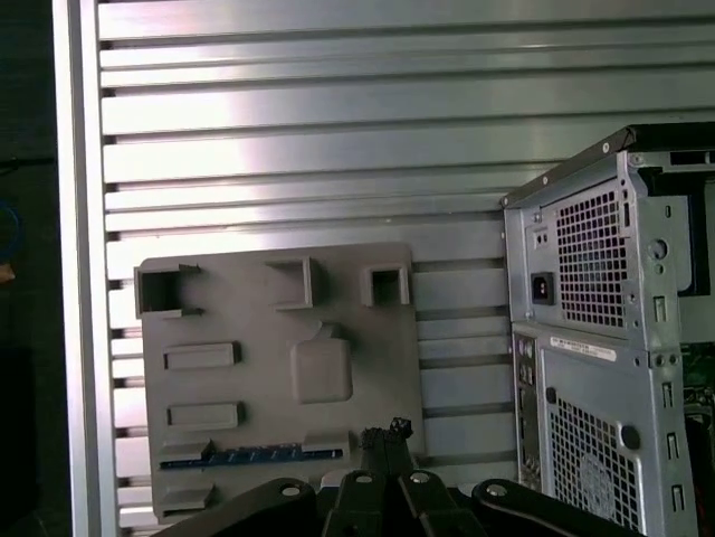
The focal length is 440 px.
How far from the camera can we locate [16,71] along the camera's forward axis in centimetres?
119.6

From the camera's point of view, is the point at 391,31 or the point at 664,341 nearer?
the point at 664,341

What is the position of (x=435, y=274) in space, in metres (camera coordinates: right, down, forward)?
(0.065, 0.000, 0.362)

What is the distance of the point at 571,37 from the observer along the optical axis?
0.370 metres

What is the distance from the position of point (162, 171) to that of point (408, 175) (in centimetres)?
20.1

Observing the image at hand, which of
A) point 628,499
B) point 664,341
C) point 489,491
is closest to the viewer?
point 489,491

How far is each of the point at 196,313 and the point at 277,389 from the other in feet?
0.286

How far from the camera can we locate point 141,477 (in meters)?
0.353

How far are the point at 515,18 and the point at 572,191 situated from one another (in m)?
0.190

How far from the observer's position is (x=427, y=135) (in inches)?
14.38

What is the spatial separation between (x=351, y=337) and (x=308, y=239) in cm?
8.6

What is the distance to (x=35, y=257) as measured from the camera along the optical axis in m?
1.155

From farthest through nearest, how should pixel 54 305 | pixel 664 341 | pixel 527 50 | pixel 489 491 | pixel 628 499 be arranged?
pixel 54 305, pixel 527 50, pixel 628 499, pixel 664 341, pixel 489 491

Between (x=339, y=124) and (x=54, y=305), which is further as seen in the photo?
(x=54, y=305)

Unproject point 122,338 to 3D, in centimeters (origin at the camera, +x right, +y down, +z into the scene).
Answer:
(-19.0, 5.2, 35.7)

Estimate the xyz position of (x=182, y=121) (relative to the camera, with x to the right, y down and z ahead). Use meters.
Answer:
(-0.142, -0.126, 0.362)

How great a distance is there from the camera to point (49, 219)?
45.62 inches

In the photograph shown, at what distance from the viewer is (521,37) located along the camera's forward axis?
1.211 feet

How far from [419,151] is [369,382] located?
7.54 inches

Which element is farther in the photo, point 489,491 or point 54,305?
point 54,305

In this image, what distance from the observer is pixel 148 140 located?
1.185ft

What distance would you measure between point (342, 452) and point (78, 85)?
364mm

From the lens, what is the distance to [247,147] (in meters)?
0.362
